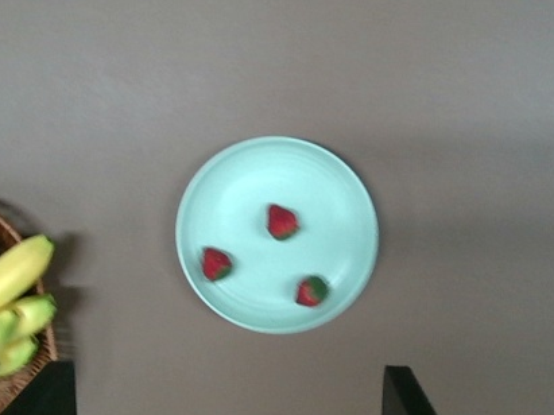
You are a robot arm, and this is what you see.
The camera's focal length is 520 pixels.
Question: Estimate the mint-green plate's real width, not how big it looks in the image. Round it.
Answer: ~0.20m.

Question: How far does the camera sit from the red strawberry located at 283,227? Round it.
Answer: ~0.51m.

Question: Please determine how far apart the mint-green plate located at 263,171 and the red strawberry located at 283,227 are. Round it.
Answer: ~0.06m.

